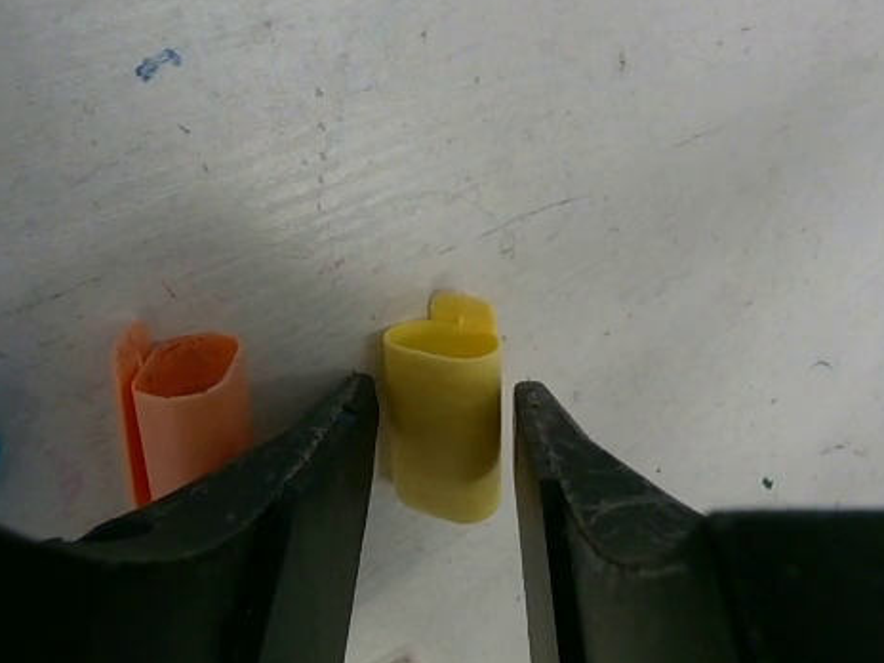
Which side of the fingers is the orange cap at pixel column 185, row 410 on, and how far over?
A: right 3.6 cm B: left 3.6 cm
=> B
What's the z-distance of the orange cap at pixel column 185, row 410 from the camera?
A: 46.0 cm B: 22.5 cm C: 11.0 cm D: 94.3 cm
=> C
